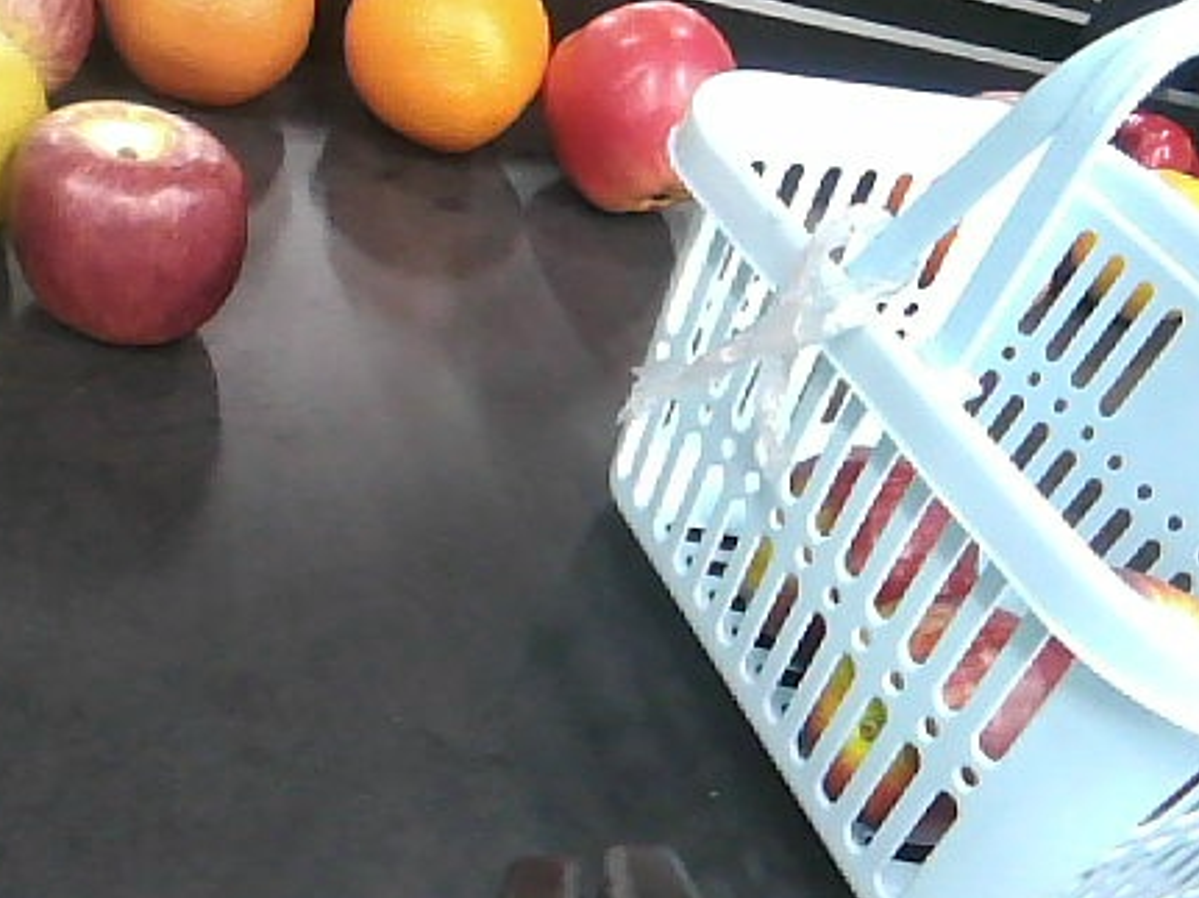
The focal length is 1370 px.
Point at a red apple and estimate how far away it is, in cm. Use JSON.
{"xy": [129, 201], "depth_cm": 45.4}
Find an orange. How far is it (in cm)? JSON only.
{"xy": [449, 65], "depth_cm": 62.9}
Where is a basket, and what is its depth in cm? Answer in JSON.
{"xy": [994, 301], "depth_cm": 31.5}
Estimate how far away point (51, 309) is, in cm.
48.3
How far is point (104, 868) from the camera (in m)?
0.346
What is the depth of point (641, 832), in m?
0.410
